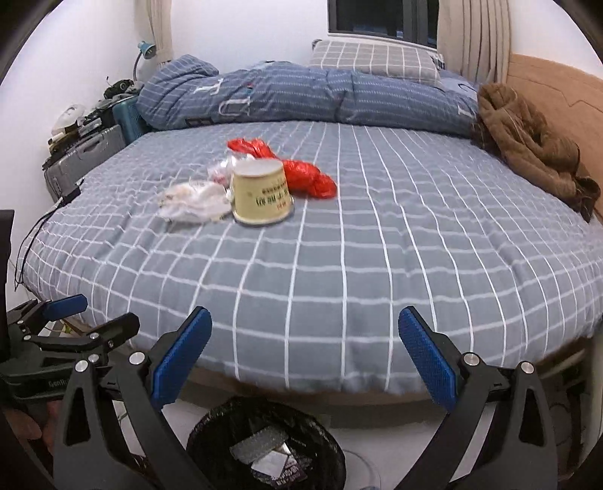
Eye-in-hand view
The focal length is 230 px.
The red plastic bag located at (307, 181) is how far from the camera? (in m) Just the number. 0.333
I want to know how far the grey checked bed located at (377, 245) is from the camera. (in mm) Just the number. 264
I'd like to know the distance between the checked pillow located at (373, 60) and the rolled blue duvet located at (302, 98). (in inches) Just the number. 16.8
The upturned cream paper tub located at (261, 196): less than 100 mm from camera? no
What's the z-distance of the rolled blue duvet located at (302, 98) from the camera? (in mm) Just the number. 740
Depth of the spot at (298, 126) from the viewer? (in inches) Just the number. 29.9
